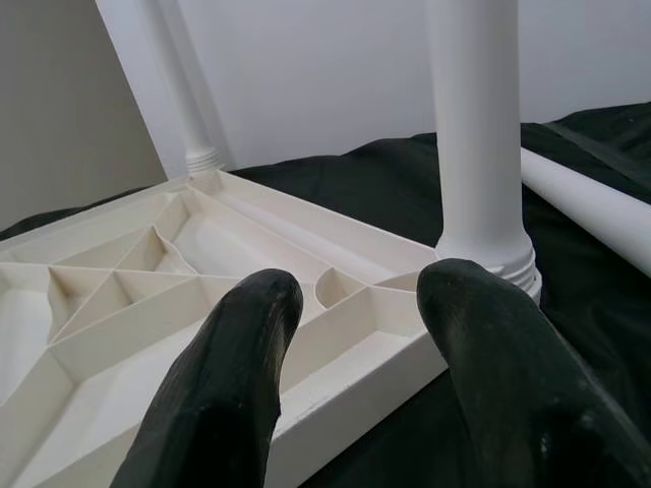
Estimate depth: the spot at pixel (406, 187). [inches]
approx. 16.5 in
Depth of the spot at pixel (489, 175) from the viewer? [inches]
approx. 7.0 in
What's the distance from my viewpoint to the spot at pixel (358, 454)? [inches]
approx. 6.6 in
Depth estimate for the spot at pixel (634, 389), please. [inches]
approx. 6.4 in
Estimate the distance between the camera and the spot at pixel (186, 153). [inches]
approx. 22.1 in
Which of the two, the spot at pixel (182, 313) or the spot at pixel (229, 158), is further from the camera?
the spot at pixel (229, 158)
